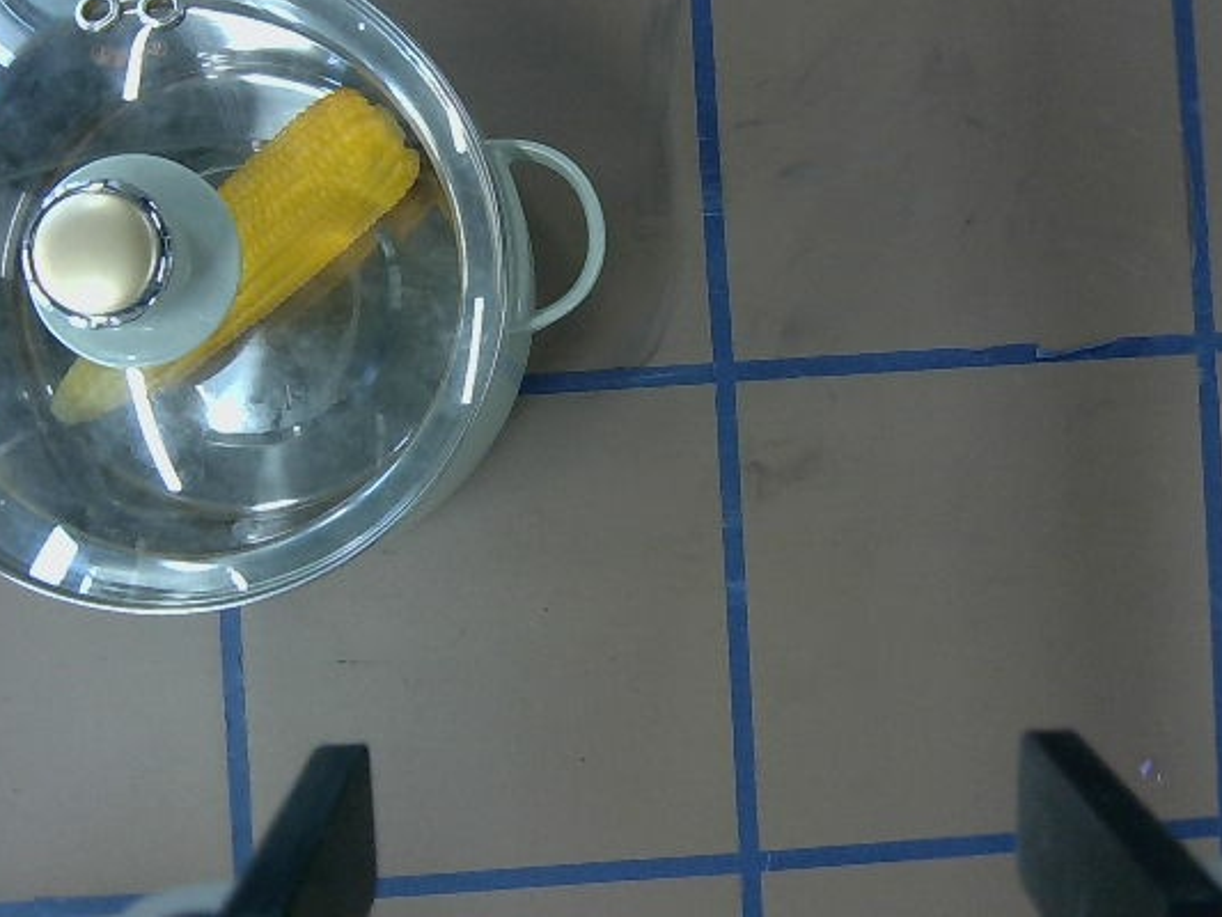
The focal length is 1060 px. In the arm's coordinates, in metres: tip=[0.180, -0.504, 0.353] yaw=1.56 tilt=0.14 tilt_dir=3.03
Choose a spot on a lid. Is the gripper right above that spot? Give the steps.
Lid: pixel (65, 120)
Spot straight below the gripper: (627, 524)
Error right in the image ≈ -0.226 m
Error up in the image ≈ 0.176 m
Image right, in the arm's axes = (cos(yaw), sin(yaw)) = (cos(1.56), sin(1.56)) = (0.011, 1.000)
Image up, in the arm's axes = (-sin(yaw), cos(yaw)) = (-1.000, 0.011)
Move = error right * image right + error up * image up = -0.226 * (0.011, 1.000) + 0.176 * (-1.000, 0.011) = (-0.178, -0.224) m
Target = tip + move = (0.180, -0.504) + (-0.178, -0.224) = (0.002, -0.728) m
Length of the move = sqrt((-0.178)^2 + (-0.224)^2) = 0.286 m
Lined up (within 0.02 m)? 0.286 >= 0.02, so no
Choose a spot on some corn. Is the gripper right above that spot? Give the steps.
Corn: pixel (340, 166)
Spot straight below the gripper: (627, 524)
Error right in the image ≈ -0.112 m
Error up in the image ≈ 0.152 m
Image right, in the arm's axes = (cos(yaw), sin(yaw)) = (cos(1.56), sin(1.56)) = (0.011, 1.000)
Image up, in the arm's axes = (-sin(yaw), cos(yaw)) = (-1.000, 0.011)
Move = error right * image right + error up * image up = -0.112 * (0.011, 1.000) + 0.152 * (-1.000, 0.011) = (-0.153, -0.110) m
Target = tip + move = (0.180, -0.504) + (-0.153, -0.110) = (0.027, -0.614) m
Length of the move = sqrt((-0.153)^2 + (-0.110)^2) = 0.188 m
Lined up (within 0.02 m)? 0.188 >= 0.02, so no
